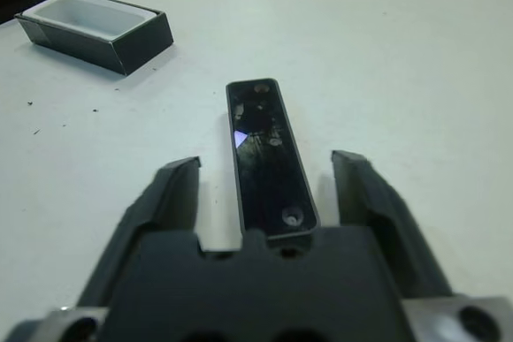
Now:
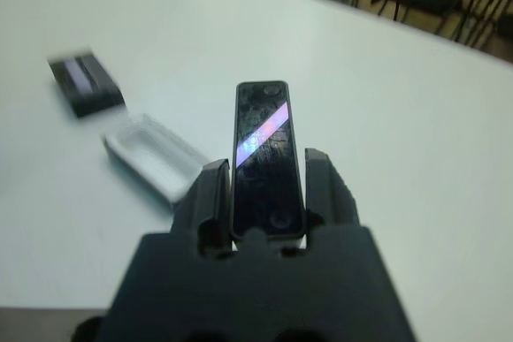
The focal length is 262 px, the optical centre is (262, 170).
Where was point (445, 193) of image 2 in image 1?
[443, 13]
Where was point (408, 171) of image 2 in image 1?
[397, 1]
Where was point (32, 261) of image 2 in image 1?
out of view
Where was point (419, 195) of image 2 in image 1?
[416, 17]
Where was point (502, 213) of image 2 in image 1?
[507, 21]
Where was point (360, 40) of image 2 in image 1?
out of view
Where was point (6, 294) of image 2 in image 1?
out of view
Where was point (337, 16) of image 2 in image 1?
out of view
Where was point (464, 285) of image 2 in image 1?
[491, 78]
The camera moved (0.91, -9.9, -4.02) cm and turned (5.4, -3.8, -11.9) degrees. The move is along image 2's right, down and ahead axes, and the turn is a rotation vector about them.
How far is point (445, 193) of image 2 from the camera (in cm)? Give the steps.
In image 1: (443, 13)
Lens distortion: small
With the camera's turn undone = (443, 13) rotated by (-5.4, 3.8, 11.9) degrees = (488, 79)
Shift in y = 79 - 193 = -114 px
Pixels from centre = 79 - 170 = -91 px
Depth = (focal length × move down - pixels from centre × move ahead) / shift = (262 × (-9.9) - (-91) × (-4.02)) / (-114) = (-2593.8 - 365.82) / (-114) = -2959.62 / (-114) = 26.0 cm
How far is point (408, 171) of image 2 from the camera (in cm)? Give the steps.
In image 1: (397, 1)
Lens distortion: small
With the camera's turn undone = (397, 1) rotated by (-5.4, 3.8, 11.9) degrees = (442, 60)
Shift in y = 60 - 171 = -111 px
Pixels from centre = 60 - 170 = -110 px
Depth = (focal length × move down - pixels from centre × move ahead) / shift = (262 × (-9.9) - (-110) × (-4.02)) / (-111) = (-2593.8 - 442.2) / (-111) = -3036 / (-111) = 27.4 cm
